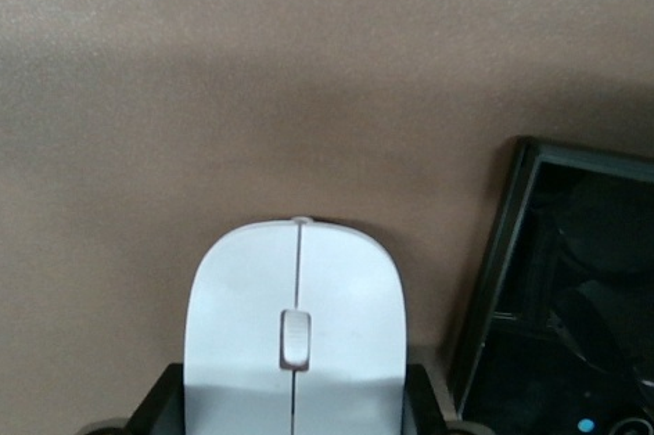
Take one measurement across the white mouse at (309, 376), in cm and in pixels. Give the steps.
Physical span ≈ 5.5 cm
Edge pixels: (184, 376), (403, 376)
Span in the image = 403 - 184 = 219 px
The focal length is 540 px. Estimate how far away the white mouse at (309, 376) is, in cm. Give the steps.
Depth = focal length · physical span / span in the image = 540 · 5.5 / 219 = 13.6 cm
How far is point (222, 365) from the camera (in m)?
0.134
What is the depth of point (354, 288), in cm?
13.2
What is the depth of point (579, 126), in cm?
13.7
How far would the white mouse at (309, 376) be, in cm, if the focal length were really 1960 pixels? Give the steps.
Depth = focal length · physical span / span in the image = 1960 · 5.5 / 219 = 49.2 cm
